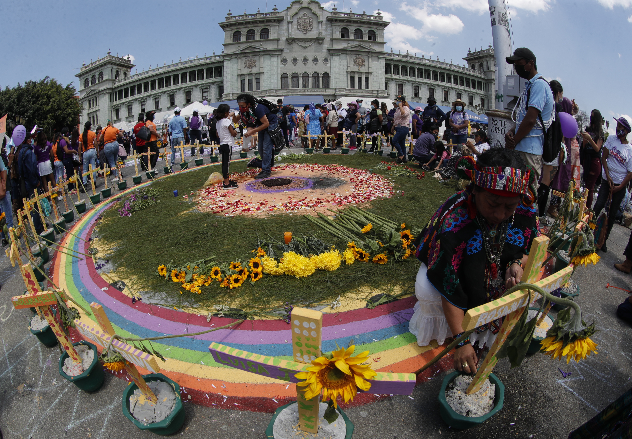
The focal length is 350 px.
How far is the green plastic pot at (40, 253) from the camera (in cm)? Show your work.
Opposite edges: (45, 246), (45, 262)
Actual size ≈ 24.0 cm
Apparent size = 262 − 246 = 16 px
Distance from the camera = focal length × actual size / apparent size = 350 × 24.0 / 16 = 525.0 cm
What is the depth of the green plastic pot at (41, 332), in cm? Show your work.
Opposite edges: (31, 318), (56, 343)
Actual size ≈ 32.3 cm
Apparent size = √((56 − 31)² + (343 − 318)²) = 35 px
Distance from the camera = focal length × actual size / apparent size = 350 × 32.3 / 35 = 323.0 cm
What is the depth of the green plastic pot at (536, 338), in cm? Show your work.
Opposite edges: (533, 307), (532, 354)
Actual size ≈ 37.0 cm
Apparent size = √((533 − 532)² + (354 − 307)²) = 47 px
Distance from the camera = focal length × actual size / apparent size = 350 × 37.0 / 47 = 275.5 cm
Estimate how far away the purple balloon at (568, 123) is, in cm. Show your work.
Opposite edges: (566, 112), (571, 138)
Actual size ≈ 32.9 cm
Apparent size = √((571 − 566)² + (138 − 112)²) = 26 px
Distance from the camera = focal length × actual size / apparent size = 350 × 32.9 / 26 = 442.9 cm
